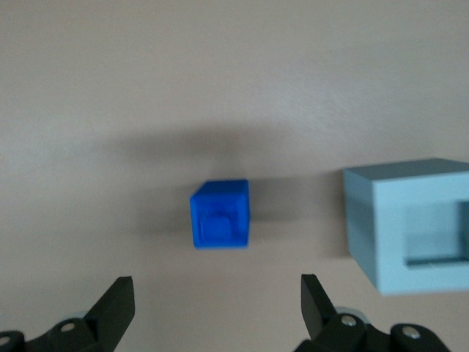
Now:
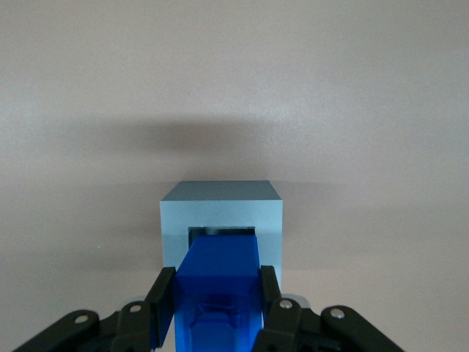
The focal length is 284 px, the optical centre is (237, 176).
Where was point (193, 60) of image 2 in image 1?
[353, 49]
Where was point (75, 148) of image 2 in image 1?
[239, 149]
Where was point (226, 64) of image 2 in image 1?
[387, 48]
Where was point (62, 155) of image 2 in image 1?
[227, 157]
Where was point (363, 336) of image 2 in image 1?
on the gripper
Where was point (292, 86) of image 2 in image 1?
[459, 62]
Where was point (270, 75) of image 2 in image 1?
[434, 53]
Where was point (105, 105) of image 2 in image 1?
[266, 104]
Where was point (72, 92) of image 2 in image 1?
[233, 95]
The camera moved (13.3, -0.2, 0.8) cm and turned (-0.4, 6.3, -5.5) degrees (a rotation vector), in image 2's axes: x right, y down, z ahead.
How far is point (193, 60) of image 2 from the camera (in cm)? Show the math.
In image 1: (353, 49)
Lens distortion: small
With the camera's turn undone = (353, 49) rotated by (0.4, -6.3, 5.5) degrees = (329, 62)
Shift in x = 329 - 193 = 136 px
Pixels from centre = 329 - 237 = 92 px
Depth = (focal length * move right - pixels from centre * move ahead) / shift = (284 * 13.3 - 92 * 0.8) / 136 = (3777.2 - 73.6) / 136 = 3703.6 / 136 = 27.2 cm
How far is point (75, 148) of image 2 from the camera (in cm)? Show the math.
In image 1: (239, 149)
Lens distortion: small
With the camera's turn undone = (239, 149) rotated by (0.4, -6.3, 5.5) degrees = (210, 146)
Shift in x = 210 - 75 = 135 px
Pixels from centre = 210 - 237 = -27 px
Depth = (focal length * move right - pixels from centre * move ahead) / shift = (284 * 13.3 - (-27) * 0.8) / 135 = (3777.2 - (-21.6)) / 135 = 3798.8 / 135 = 28.1 cm
